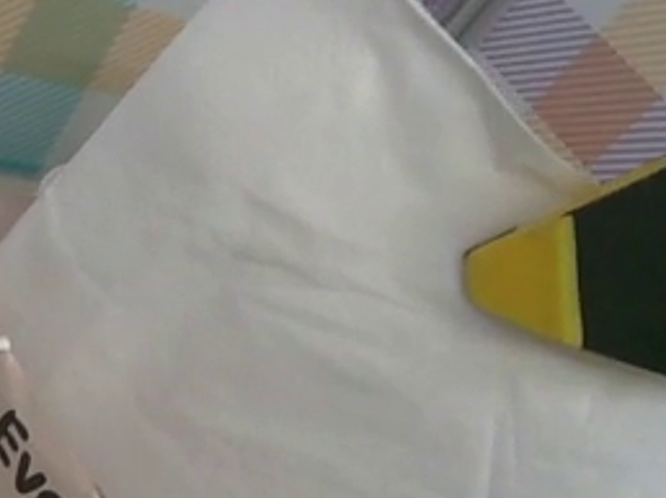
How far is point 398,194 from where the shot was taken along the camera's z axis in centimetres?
29.3

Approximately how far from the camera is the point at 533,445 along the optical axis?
0.955 ft

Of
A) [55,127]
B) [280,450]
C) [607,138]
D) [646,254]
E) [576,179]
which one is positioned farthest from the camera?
[607,138]

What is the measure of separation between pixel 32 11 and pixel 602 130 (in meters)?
0.514

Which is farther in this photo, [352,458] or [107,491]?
[107,491]

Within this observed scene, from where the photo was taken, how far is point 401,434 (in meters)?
0.299

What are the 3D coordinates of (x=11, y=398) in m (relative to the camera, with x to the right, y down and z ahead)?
(-0.103, 0.048, 0.314)

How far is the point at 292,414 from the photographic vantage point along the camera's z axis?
1.001 feet

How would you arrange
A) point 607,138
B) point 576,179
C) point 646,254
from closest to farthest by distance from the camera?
point 646,254
point 576,179
point 607,138

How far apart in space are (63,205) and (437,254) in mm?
118

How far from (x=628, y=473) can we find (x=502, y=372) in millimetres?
43

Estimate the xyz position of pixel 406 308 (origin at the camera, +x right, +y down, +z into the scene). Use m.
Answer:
(0.020, 0.017, 0.295)

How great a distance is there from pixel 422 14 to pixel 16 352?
0.166 metres

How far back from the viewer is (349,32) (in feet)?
0.951

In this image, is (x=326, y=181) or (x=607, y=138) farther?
(x=607, y=138)

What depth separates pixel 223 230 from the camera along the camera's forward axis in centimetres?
30.0

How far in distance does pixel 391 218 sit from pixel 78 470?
12.2 cm

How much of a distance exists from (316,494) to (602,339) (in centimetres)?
9.7

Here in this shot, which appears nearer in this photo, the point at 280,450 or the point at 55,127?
the point at 280,450

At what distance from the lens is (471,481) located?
295 mm

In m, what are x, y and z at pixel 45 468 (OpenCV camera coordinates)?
(-0.089, 0.068, 0.305)

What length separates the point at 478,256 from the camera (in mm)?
285

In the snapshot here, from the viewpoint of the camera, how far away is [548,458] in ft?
0.954
